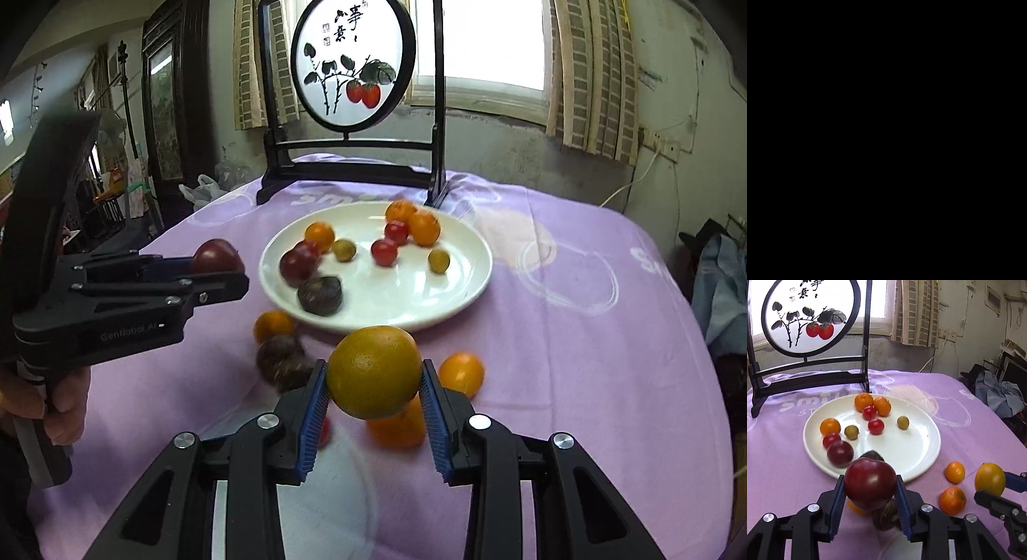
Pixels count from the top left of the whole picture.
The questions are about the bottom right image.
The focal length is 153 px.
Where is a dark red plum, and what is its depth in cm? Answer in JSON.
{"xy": [870, 483], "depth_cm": 9.7}
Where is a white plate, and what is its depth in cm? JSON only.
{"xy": [911, 449], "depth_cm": 27.4}
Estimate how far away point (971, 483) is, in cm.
22.6
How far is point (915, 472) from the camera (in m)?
0.206
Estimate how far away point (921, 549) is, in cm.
15.4
